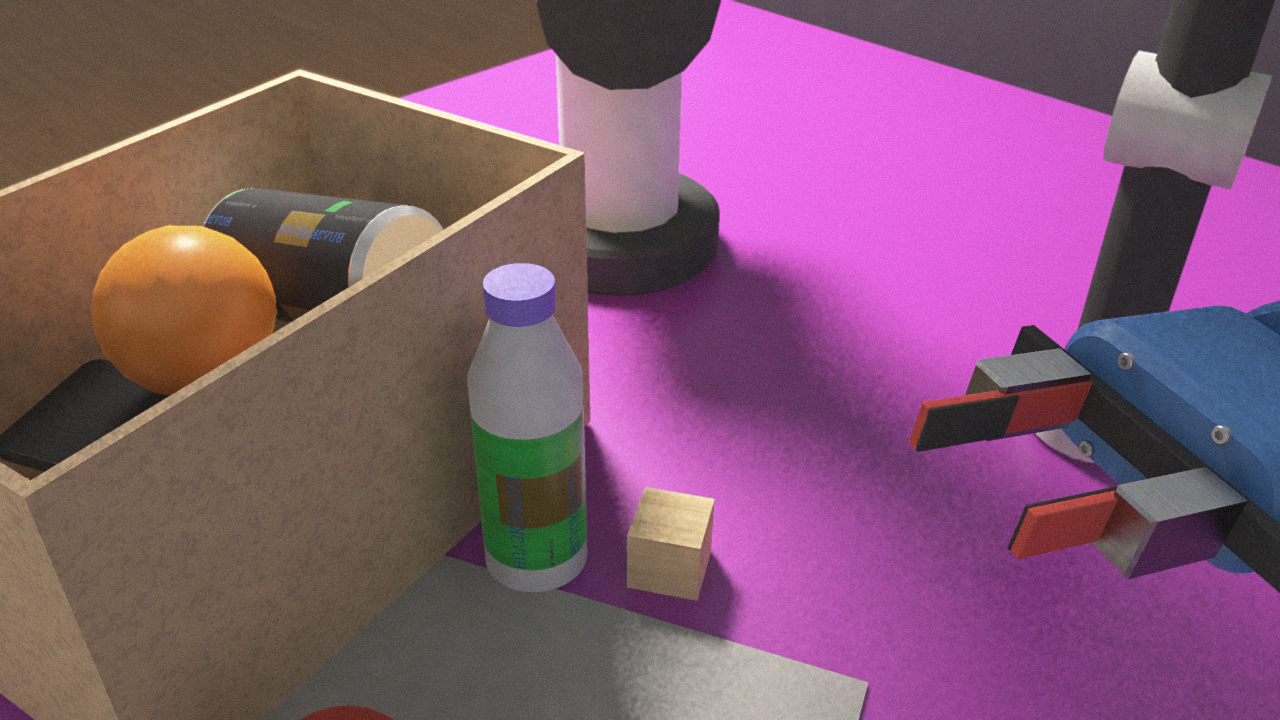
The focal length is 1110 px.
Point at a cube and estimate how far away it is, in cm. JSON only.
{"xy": [670, 543], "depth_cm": 51.9}
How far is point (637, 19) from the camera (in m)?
0.662
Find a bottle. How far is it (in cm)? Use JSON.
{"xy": [528, 434], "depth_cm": 48.1}
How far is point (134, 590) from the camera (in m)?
0.392
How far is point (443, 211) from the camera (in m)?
0.618
